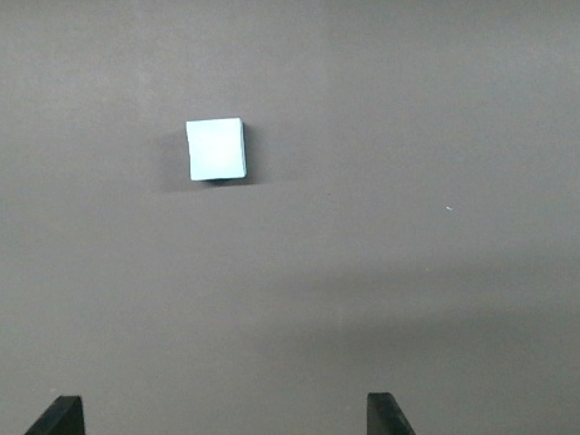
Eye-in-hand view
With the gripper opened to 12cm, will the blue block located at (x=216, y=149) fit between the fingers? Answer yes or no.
Yes.
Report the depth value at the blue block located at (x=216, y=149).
About 0.518m.
